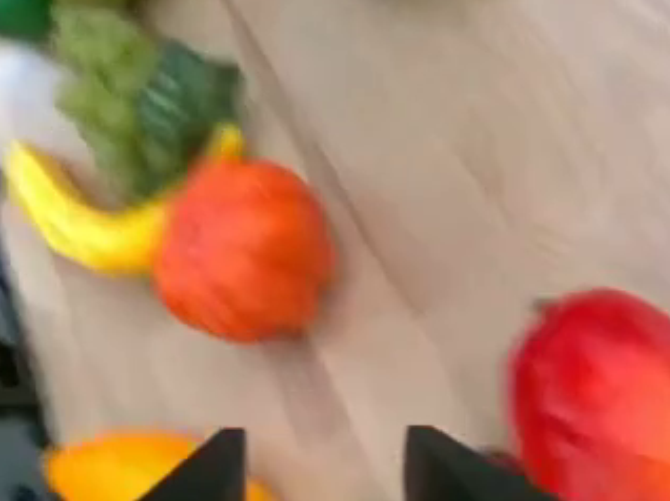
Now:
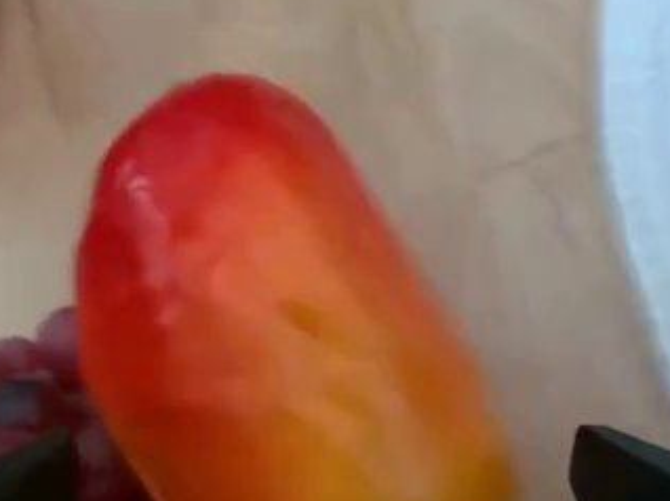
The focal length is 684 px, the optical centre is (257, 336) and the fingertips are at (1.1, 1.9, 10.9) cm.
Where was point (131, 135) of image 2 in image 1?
[531, 347]
